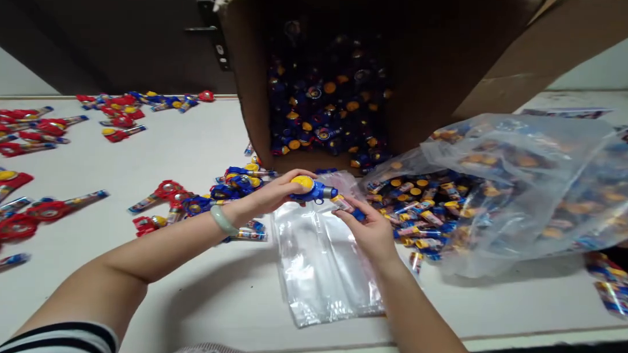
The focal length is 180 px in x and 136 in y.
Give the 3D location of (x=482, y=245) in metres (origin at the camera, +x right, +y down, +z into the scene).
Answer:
(0.310, 0.172, 0.370)

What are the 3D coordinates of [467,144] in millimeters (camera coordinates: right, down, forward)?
(275, -77, 360)

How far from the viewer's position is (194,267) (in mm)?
361

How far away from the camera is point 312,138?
58.1 cm

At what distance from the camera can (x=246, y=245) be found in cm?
40.6

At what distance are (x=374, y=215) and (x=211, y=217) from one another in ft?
0.821

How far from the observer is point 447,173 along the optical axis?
1.555ft

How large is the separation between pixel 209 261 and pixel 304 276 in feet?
0.684

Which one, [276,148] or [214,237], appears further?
[276,148]

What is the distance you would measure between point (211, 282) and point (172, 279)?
8.2cm

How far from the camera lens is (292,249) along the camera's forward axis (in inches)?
15.71

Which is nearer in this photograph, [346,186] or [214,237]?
[214,237]

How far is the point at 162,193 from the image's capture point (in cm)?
45.4

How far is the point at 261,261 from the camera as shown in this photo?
0.384 meters

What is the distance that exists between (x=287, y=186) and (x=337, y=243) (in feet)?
0.843

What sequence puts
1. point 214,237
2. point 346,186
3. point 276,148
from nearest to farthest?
1. point 214,237
2. point 346,186
3. point 276,148

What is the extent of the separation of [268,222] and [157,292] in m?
0.271

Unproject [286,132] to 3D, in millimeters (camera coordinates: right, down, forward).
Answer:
(-87, -184, 565)

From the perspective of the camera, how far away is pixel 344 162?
0.619 metres

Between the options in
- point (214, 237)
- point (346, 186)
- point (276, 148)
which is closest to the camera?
point (214, 237)

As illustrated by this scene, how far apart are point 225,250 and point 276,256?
0.119 m

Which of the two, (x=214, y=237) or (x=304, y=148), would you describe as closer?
(x=214, y=237)

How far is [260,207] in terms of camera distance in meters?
0.276
